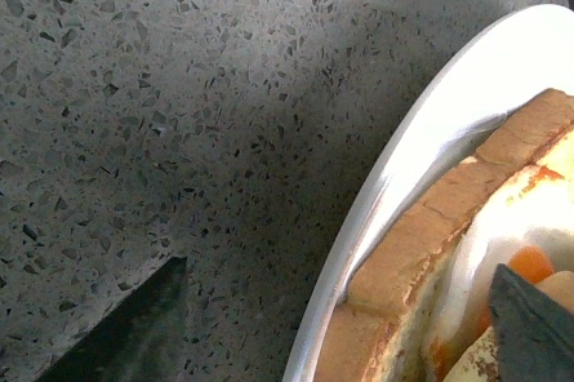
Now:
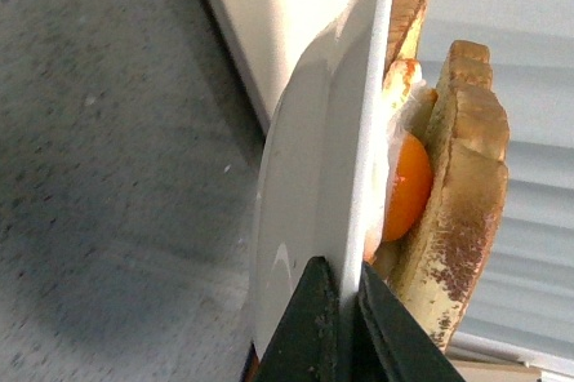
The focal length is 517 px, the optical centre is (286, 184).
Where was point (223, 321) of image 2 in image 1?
hidden
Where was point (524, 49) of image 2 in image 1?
out of view
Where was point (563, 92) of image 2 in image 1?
out of view
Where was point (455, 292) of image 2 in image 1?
moved
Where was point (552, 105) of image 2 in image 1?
out of view
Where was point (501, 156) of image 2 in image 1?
moved
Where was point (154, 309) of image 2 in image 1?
hidden
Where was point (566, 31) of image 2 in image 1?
out of view
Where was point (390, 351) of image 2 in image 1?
on the gripper
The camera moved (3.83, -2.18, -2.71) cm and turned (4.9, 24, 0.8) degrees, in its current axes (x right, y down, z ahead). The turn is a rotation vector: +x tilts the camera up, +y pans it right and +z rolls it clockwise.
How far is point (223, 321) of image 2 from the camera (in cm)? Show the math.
Same point in image 1: hidden, so can't triangulate
Depth ≈ 32.4 cm
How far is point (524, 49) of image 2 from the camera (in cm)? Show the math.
Same point in image 1: out of view, so can't triangulate
Depth ≈ 53.4 cm
